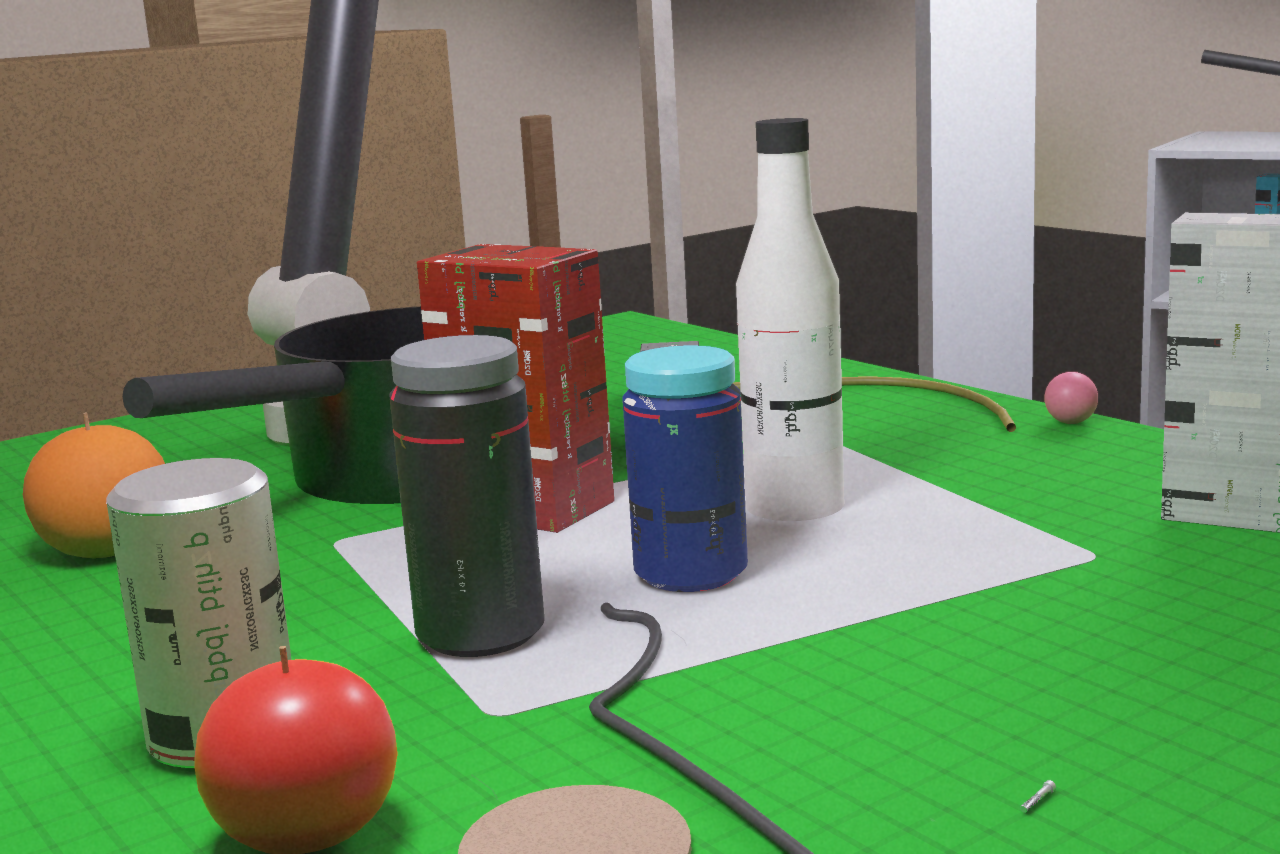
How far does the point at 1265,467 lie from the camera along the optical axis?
847mm

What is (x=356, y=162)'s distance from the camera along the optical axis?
1.127 metres

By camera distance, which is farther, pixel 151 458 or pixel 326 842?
pixel 151 458

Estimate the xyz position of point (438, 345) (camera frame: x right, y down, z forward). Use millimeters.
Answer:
(-97, -39, 749)

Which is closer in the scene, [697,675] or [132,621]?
[132,621]

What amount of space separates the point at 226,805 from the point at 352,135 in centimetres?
65.6

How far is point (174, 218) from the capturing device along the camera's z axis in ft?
7.923

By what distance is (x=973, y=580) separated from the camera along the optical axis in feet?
2.665

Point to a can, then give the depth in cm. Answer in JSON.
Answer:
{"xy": [195, 590], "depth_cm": 63.4}

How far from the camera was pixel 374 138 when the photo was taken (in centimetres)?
258.9

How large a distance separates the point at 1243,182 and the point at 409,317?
1.967 meters

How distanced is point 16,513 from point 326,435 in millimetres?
219

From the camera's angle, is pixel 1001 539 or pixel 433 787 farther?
pixel 1001 539

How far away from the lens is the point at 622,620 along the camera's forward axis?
0.786 m

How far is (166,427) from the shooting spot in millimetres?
1211

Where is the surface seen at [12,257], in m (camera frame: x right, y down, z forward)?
(-0.925, -0.250, 2.283)

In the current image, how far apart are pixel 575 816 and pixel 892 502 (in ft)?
1.304

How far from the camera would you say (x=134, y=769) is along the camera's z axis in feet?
2.185

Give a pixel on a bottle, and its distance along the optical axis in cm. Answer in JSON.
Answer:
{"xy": [789, 341], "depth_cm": 88.7}
